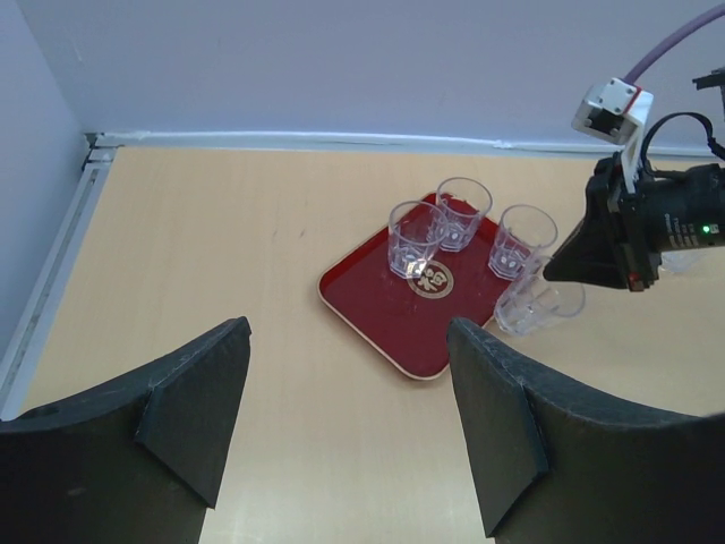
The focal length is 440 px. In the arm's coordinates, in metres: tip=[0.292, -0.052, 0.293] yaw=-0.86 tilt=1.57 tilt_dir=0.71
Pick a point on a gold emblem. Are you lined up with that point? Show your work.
Gold emblem: pixel (434, 283)
Going straight down, the gripper lands at: (328, 510)
Error right in the image ~ 0.110 m
Error up in the image ~ 0.237 m
Image right, in the arm's axes = (cos(yaw), sin(yaw)) = (cos(-0.86), sin(-0.86)) = (0.652, -0.758)
Image up, in the arm's axes = (-sin(yaw), cos(yaw)) = (0.758, 0.652)
Move = error right * image right + error up * image up = 0.110 * (0.652, -0.758) + 0.237 * (0.758, 0.652) = (0.251, 0.071) m
Target = tip + move = (0.292, -0.052) + (0.251, 0.071) = (0.543, 0.019) m
Distance to move = sqrt(0.251**2 + 0.071**2) = 0.261 m
Lined up (within 0.02 m)? 0.261 >= 0.02, so no
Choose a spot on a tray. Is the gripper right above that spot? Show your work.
Tray: pixel (403, 316)
Going straight down, the gripper lands at: (328, 510)
Error right in the image ~ 0.072 m
Error up in the image ~ 0.190 m
Image right, in the arm's axes = (cos(yaw), sin(yaw)) = (cos(-0.86), sin(-0.86)) = (0.652, -0.758)
Image up, in the arm's axes = (-sin(yaw), cos(yaw)) = (0.758, 0.652)
Move = error right * image right + error up * image up = 0.072 * (0.652, -0.758) + 0.190 * (0.758, 0.652) = (0.191, 0.069) m
Target = tip + move = (0.292, -0.052) + (0.191, 0.069) = (0.483, 0.017) m
Distance to move = sqrt(0.191**2 + 0.069**2) = 0.203 m
Lined up (within 0.02 m)? 0.203 >= 0.02, so no
